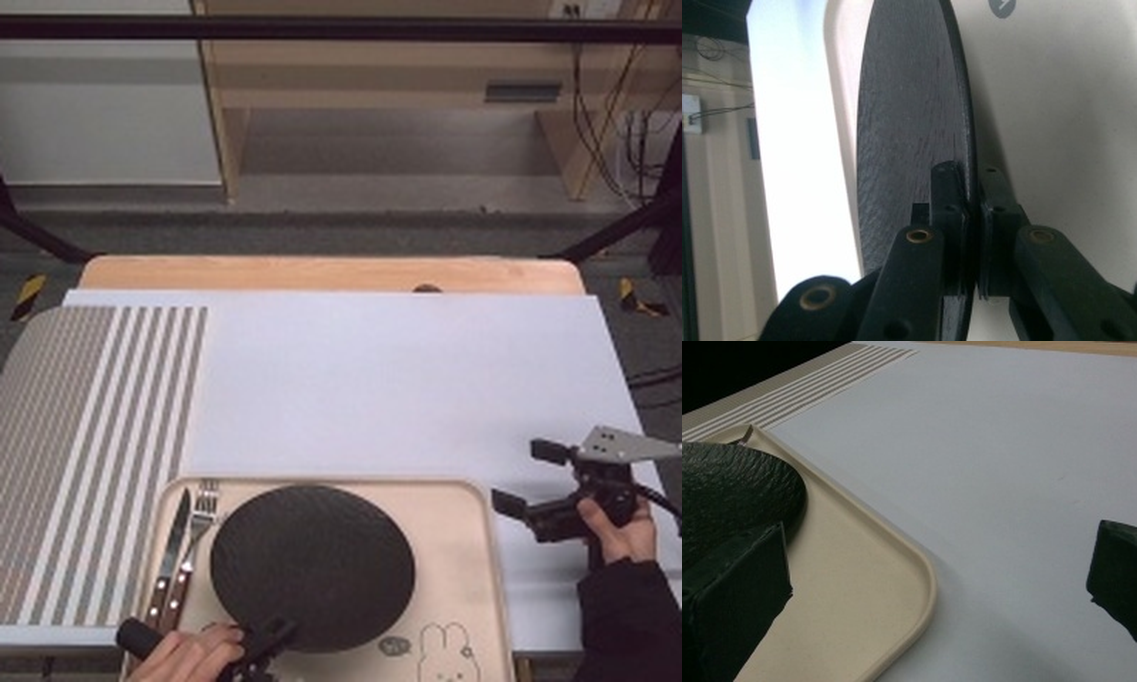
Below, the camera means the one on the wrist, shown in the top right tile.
What's the depth to the tray at (1092, 107)? Round it.
5 inches
Where along the depth axis is the plate at (911, 121), counting from the camera? Round it.
7 inches
Which lies at the greater depth: the surface at (711, 327) or the surface at (1019, 307)?
The surface at (711, 327)
Looking at this photo, what's the depth of the surface at (829, 145)? Round it.
13 inches
I'm trying to tell which is farther from the camera, the surface at (699, 147) or the surface at (1001, 196).
The surface at (699, 147)
